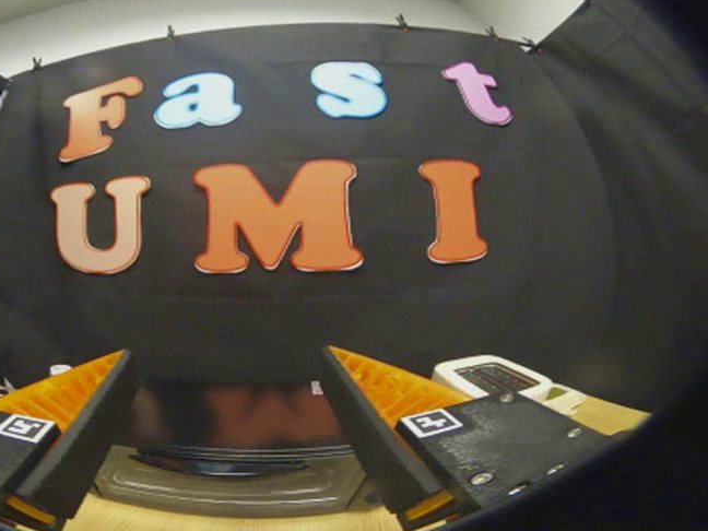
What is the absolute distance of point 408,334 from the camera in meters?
0.68

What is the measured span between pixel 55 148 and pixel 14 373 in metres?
0.72

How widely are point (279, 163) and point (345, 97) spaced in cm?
26.6

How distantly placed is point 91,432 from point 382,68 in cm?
89.6

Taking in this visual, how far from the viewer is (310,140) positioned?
610 mm

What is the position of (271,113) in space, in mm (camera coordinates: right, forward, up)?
(-161, 587, 361)

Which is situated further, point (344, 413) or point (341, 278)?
point (341, 278)

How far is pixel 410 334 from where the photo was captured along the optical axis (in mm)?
682

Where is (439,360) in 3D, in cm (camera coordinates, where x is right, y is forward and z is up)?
(26.3, 71.5, -23.9)

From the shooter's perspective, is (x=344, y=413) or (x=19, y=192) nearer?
(x=344, y=413)

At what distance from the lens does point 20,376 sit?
313 mm

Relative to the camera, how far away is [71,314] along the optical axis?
43.6 centimetres

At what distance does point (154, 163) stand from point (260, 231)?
0.989 ft

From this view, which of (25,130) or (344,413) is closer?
(344,413)

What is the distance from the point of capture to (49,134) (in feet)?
1.21

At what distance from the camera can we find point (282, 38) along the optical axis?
60.3 centimetres

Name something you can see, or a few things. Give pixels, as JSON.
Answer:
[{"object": "white appliance", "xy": [495, 378]}, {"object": "toaster oven", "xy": [235, 457]}]

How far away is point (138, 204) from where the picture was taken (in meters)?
0.49
